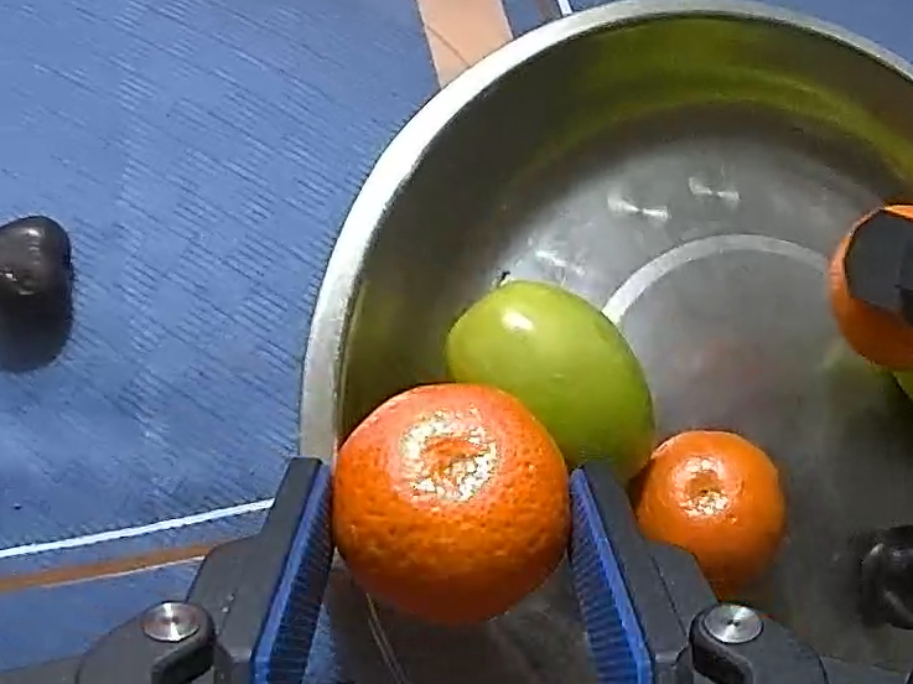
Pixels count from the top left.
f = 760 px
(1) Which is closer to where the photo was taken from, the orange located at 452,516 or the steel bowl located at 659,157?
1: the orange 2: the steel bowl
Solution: 1
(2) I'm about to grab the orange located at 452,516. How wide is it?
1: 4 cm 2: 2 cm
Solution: 1
